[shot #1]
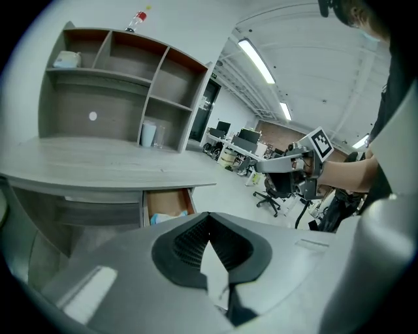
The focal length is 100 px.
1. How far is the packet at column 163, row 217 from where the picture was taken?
0.33 m.
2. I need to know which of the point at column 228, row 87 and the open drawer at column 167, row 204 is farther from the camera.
The point at column 228, row 87.
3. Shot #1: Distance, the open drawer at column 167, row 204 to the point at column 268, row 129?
5.42 m.
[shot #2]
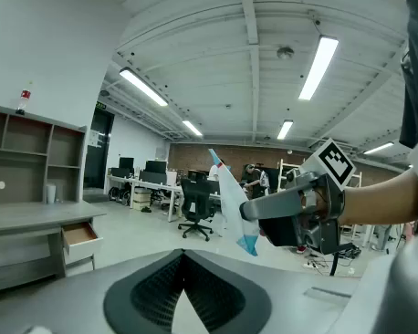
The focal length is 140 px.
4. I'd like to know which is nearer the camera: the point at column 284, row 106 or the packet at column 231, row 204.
The packet at column 231, row 204.
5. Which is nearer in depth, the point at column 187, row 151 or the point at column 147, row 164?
The point at column 147, row 164.
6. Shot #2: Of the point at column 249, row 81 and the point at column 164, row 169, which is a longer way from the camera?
The point at column 164, row 169.
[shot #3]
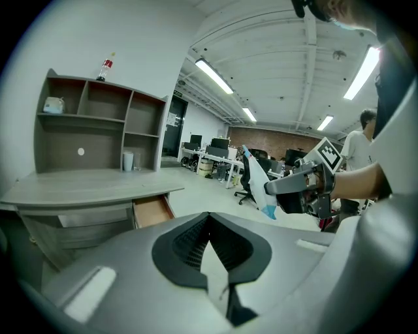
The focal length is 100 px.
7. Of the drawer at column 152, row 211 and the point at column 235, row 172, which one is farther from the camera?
The point at column 235, row 172.
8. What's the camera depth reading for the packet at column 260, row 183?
0.18 m.
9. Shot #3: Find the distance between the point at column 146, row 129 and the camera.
0.70 m.
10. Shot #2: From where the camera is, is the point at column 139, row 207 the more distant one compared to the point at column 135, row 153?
No.
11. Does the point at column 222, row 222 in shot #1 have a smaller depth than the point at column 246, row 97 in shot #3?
Yes.
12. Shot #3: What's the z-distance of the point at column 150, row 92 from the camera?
0.62 m.
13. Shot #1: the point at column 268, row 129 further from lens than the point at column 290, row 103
Yes.
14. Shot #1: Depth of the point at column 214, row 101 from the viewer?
3.31 m.
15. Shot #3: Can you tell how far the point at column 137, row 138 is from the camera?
0.67 m.
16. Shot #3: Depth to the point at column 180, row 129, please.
3.72 m.
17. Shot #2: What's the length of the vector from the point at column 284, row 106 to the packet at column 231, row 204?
3.57 m.
